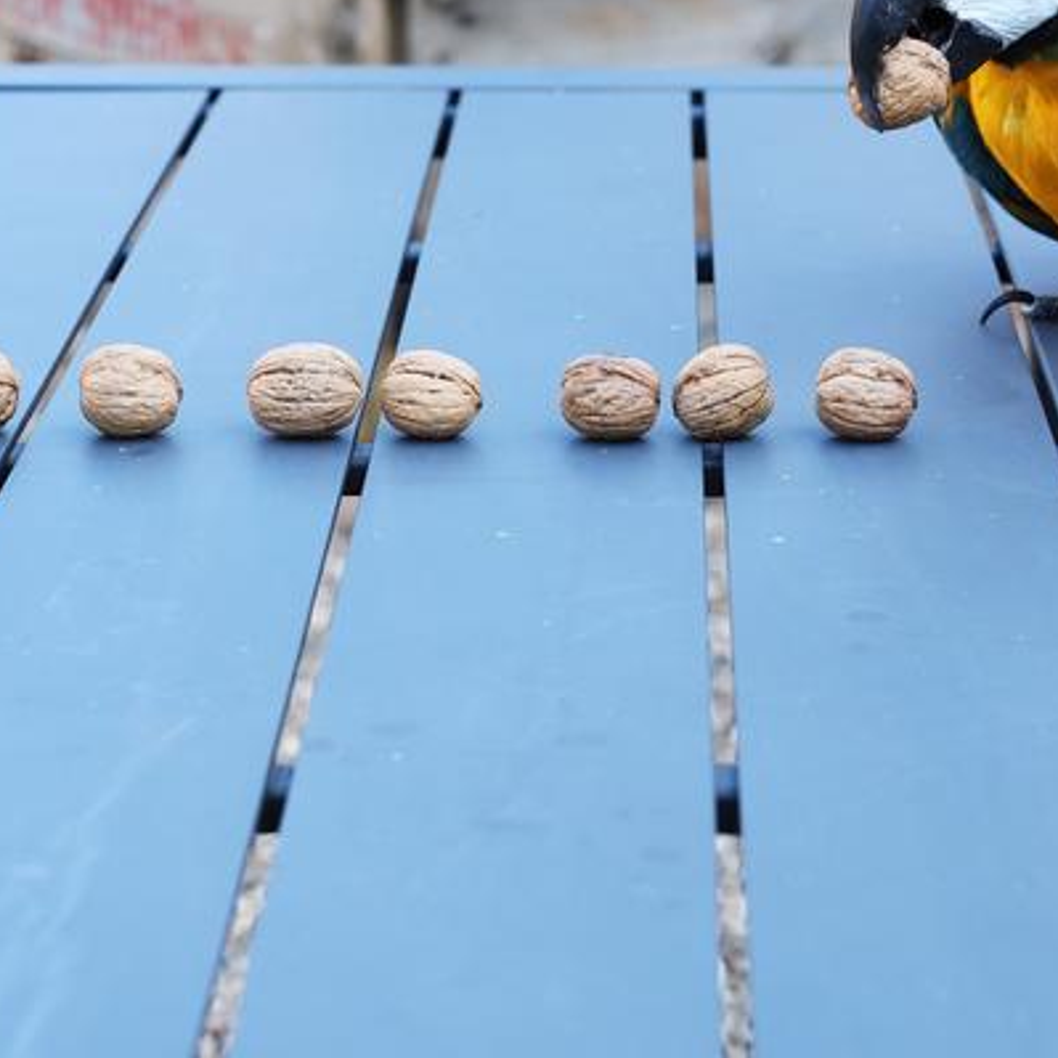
camera distance difference the point at 57,245 vs the point at 407,526:
0.28 m.
camera-to-walnut at 303,391 distance:
1.43 m.
the walnut at 303,391 → the point at 57,245 length:
0.26 m.
the point at 125,783 camera depth:
1.20 m.
the point at 91,696 camera distance:
1.25 m.
